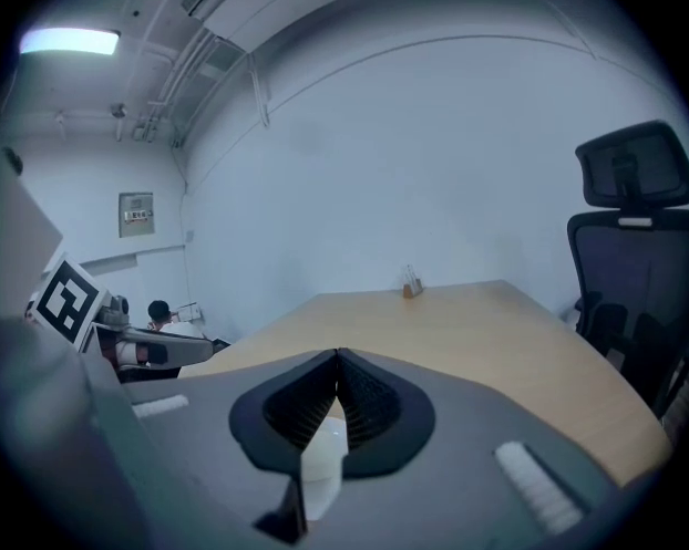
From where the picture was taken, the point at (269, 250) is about 1110 millimeters away.
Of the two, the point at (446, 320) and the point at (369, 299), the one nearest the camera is the point at (446, 320).
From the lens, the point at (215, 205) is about 1346 millimeters away.
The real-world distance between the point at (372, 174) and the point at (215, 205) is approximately 1570 millimeters.
